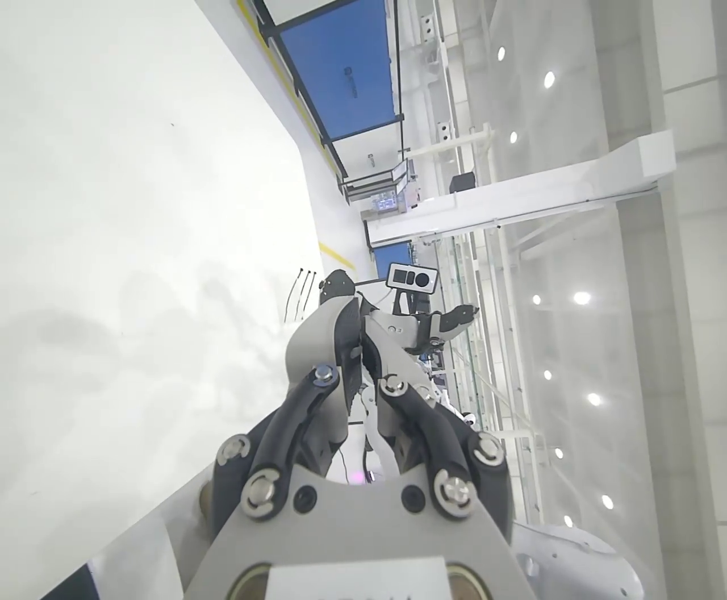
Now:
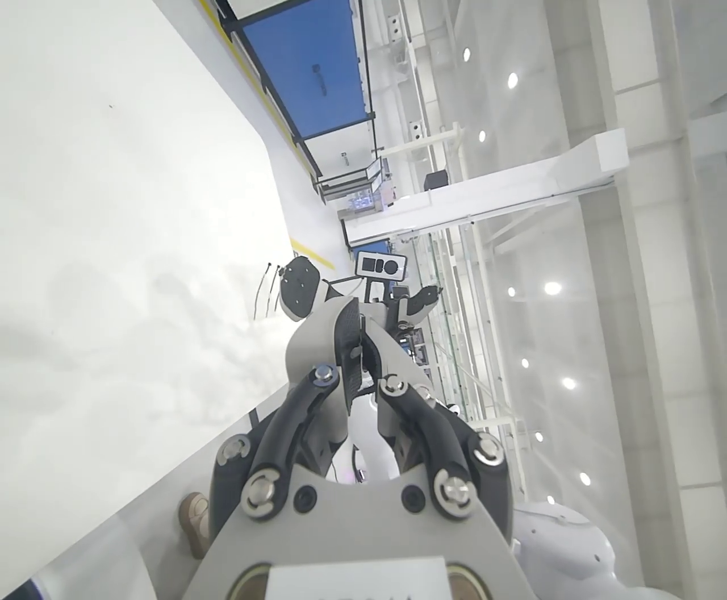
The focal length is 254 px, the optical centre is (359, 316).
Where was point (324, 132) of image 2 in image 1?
[352, 134]
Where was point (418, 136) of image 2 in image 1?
[446, 137]
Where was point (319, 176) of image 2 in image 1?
[345, 177]
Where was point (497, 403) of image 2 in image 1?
[515, 415]
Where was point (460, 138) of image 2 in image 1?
[491, 139]
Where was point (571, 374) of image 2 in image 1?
[598, 390]
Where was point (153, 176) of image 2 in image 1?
[202, 187]
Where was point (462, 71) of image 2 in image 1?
[495, 71]
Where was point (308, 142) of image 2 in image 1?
[335, 143]
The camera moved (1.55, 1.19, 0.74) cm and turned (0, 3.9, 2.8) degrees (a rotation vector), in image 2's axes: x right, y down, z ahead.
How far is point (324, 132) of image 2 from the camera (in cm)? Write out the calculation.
Same point in image 1: (352, 134)
Lens distortion: small
Without the rotation = (352, 134) rotated by (0, -3.9, -2.8) degrees = (326, 134)
Disparity in x = 326 - 324 = 2 px, too small to triangulate
Estimated depth: about 280.1 cm
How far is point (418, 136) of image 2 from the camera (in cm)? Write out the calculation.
Same point in image 1: (446, 137)
Lens distortion: small
Without the rotation = (446, 137) rotated by (0, -3.9, -2.8) degrees = (419, 137)
Disparity in x = 419 - 418 = 1 px, too small to triangulate
Estimated depth: about 508.4 cm
